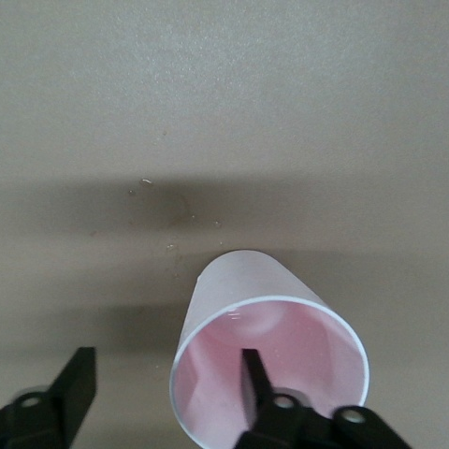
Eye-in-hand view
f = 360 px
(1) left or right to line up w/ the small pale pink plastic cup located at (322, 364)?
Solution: My answer: right.
